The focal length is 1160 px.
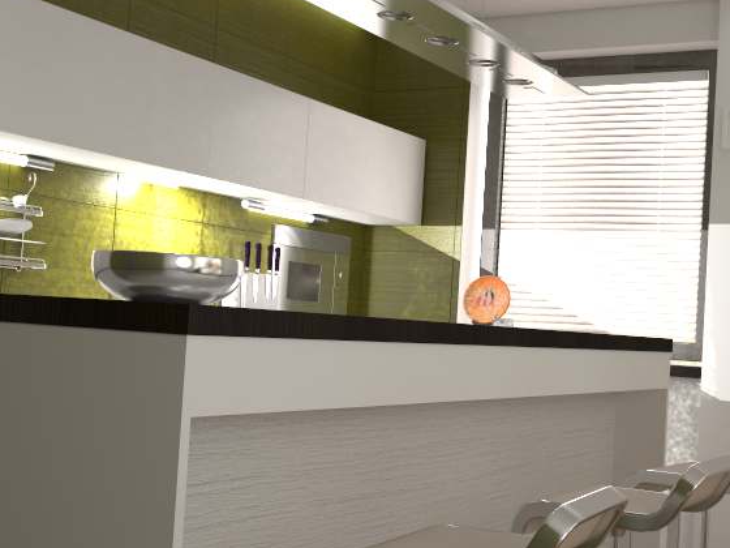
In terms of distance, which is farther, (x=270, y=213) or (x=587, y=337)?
(x=270, y=213)

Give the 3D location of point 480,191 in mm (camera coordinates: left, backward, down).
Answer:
(-589, -5885, -422)

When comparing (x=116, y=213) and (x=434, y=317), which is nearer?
(x=116, y=213)

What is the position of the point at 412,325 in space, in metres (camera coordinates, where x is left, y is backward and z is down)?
(-0.11, -2.67, 0.12)

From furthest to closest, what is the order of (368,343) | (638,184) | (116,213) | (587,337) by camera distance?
(638,184) → (116,213) → (587,337) → (368,343)

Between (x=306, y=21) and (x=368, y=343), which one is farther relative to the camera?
(x=306, y=21)

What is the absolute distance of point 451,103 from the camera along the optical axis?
19.0 feet

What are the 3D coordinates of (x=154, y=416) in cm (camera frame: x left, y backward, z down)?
(36, -202, 25)

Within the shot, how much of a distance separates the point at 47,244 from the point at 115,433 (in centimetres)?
222

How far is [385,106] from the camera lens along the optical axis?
6.00m

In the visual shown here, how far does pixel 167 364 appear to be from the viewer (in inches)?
79.2

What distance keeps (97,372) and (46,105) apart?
1.81m

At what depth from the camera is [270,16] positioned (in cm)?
524

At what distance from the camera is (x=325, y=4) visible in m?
3.18

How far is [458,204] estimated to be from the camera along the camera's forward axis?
574 cm

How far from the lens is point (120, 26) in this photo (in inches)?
174

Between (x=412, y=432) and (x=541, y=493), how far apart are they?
3.26 feet

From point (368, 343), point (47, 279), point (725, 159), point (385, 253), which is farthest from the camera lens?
point (385, 253)

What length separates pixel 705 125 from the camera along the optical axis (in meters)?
5.32

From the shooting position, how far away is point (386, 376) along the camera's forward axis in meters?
2.59

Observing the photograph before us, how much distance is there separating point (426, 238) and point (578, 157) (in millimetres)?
849

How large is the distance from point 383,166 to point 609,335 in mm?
1921

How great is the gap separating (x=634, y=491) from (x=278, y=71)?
3037 mm
